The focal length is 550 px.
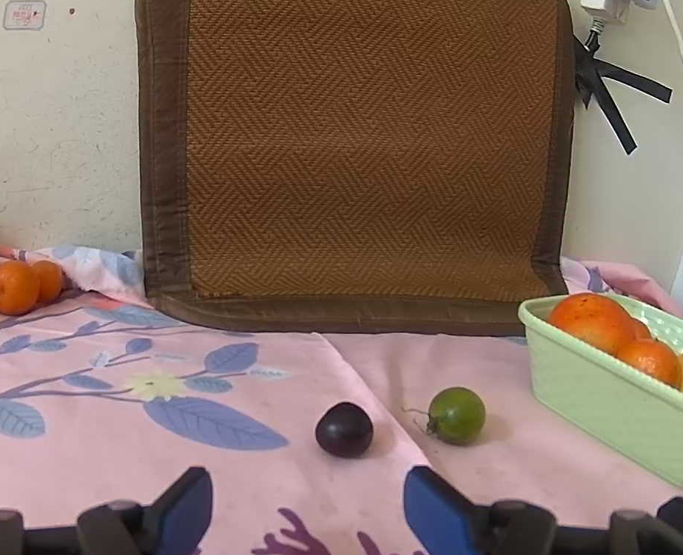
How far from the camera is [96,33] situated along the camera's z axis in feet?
1.20

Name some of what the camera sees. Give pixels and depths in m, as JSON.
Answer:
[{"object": "dark plum", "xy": [345, 428], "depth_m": 0.234}, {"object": "woven brown mat", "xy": [363, 131], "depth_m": 0.441}, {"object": "green tomato", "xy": [457, 416], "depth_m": 0.257}]

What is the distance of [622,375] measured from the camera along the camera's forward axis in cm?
25.8

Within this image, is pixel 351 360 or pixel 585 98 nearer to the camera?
pixel 351 360

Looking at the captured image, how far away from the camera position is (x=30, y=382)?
250mm

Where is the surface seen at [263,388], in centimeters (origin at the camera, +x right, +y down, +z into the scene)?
(-4.1, 5.9, 28.8)

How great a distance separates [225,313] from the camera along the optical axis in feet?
1.23

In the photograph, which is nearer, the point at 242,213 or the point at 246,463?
the point at 246,463

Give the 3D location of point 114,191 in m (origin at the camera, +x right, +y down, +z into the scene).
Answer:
(-0.181, -0.073, 0.414)

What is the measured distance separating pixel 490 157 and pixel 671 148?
29.2 cm

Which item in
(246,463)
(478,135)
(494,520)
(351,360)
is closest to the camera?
(494,520)

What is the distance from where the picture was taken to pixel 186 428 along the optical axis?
0.786 ft

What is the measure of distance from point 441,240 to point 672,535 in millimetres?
429

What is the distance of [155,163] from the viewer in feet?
1.34

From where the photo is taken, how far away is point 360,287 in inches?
17.58

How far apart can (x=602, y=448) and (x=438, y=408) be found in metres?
0.11

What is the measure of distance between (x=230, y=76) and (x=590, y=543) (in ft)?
1.30

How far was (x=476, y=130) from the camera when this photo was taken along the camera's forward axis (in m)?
0.47
